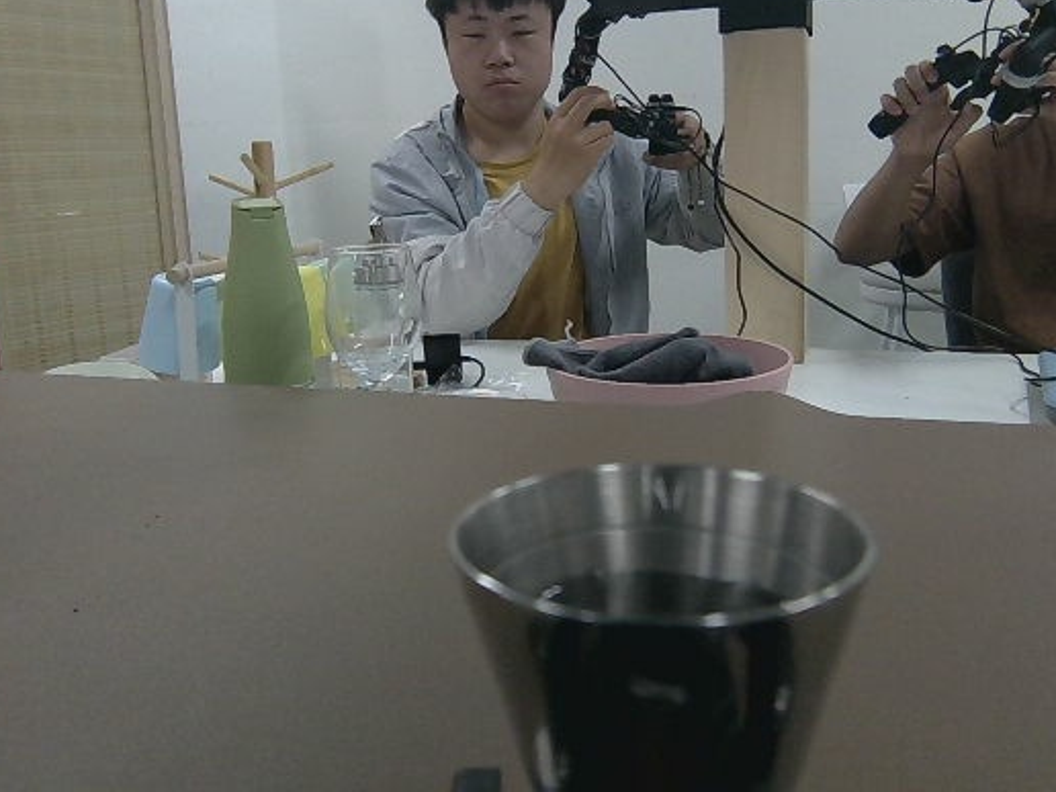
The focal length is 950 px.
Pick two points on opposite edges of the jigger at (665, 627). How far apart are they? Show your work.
True span ≈ 3.8 cm
Opposite edges: (479, 627), (850, 627)
Span in the image = 850 - 479 = 371 px
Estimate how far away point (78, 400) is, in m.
0.669
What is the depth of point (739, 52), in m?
1.118
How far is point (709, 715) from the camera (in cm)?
9.0
